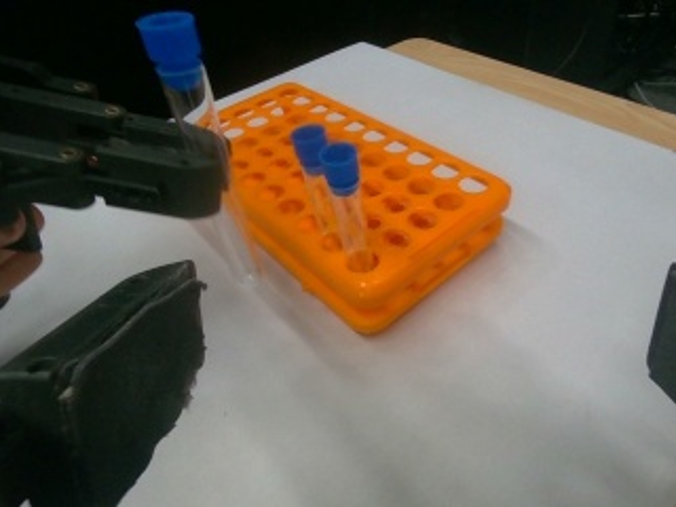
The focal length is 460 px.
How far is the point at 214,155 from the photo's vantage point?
16.6 cm

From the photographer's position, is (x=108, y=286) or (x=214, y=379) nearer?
(x=214, y=379)

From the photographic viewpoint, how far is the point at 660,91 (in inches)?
61.58

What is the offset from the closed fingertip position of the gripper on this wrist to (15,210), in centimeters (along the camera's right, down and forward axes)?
(-12.2, -2.0, 4.5)

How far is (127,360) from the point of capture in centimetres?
6.9

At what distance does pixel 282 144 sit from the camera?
1.112 feet

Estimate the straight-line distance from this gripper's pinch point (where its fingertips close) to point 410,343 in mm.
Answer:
152

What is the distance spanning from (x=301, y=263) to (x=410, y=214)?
0.229 ft

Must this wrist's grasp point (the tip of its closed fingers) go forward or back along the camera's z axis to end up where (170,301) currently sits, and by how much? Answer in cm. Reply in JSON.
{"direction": "back", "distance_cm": 3.1}

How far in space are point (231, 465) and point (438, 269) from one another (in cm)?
14.8

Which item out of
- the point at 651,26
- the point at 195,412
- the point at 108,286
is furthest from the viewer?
the point at 651,26

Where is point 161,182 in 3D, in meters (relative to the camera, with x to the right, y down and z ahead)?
(-0.060, -0.024, 0.163)

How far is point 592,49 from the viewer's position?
4.420 feet

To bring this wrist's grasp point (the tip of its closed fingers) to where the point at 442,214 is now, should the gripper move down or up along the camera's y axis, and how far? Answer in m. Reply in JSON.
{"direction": "up", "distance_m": 0.028}

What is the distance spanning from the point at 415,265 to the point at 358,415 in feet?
0.27

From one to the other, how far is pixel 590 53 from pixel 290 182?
145.3 cm

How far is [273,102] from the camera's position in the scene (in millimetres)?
397

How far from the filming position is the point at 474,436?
0.21 m

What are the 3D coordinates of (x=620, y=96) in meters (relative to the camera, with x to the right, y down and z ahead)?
(1.006, -0.563, 1.548)

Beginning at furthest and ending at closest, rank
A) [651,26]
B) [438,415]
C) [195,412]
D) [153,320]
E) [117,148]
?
[651,26]
[195,412]
[438,415]
[117,148]
[153,320]

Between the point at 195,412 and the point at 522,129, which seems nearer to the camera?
the point at 195,412

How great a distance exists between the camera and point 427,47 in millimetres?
603

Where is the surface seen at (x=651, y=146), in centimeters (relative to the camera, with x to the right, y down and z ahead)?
(25.6, -8.7, 35.1)

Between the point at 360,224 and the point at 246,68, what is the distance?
3.188ft

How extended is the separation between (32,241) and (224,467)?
129mm

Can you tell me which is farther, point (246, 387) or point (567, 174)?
point (567, 174)

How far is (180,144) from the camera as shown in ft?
0.58
